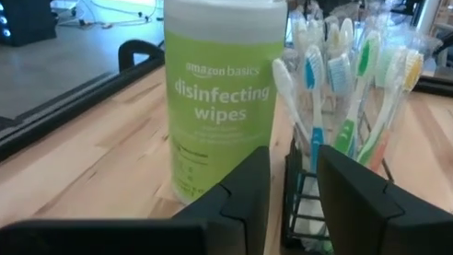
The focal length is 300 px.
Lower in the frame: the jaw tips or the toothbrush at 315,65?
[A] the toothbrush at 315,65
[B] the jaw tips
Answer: B
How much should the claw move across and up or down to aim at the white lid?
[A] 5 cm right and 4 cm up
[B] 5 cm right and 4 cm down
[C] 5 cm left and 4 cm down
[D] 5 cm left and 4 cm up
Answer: D
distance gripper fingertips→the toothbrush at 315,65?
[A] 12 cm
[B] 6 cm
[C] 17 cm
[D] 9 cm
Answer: A
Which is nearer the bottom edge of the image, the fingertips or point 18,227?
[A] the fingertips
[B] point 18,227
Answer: B
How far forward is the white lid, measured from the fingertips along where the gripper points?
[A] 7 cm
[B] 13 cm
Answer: B
